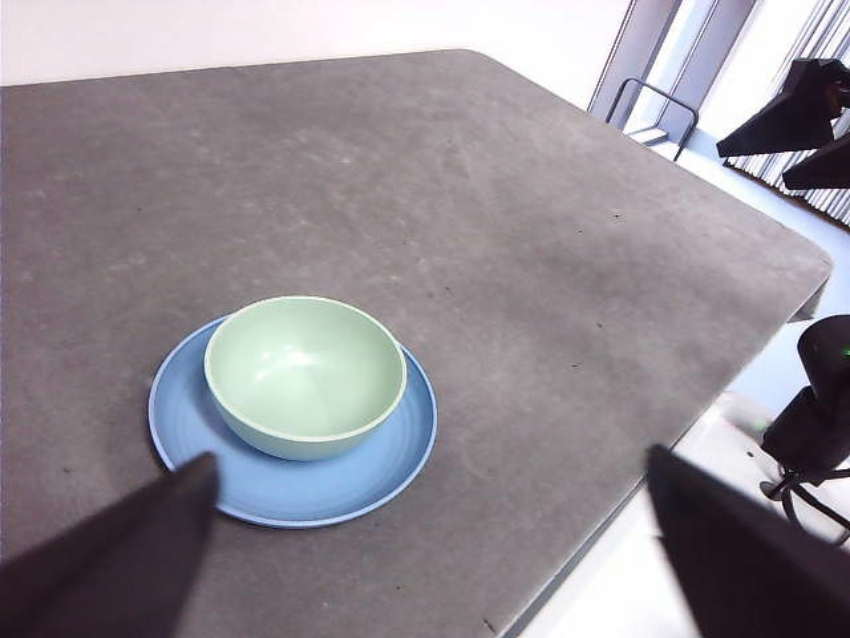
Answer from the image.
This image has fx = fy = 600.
If the robot turns its camera a little to the right, does the blue plate at pixel (267, 491) move toward the middle of the view? no
If a hook dragged the blue plate at pixel (267, 491) horizontally until it lined up with the picture's centre, would it move right or left? right
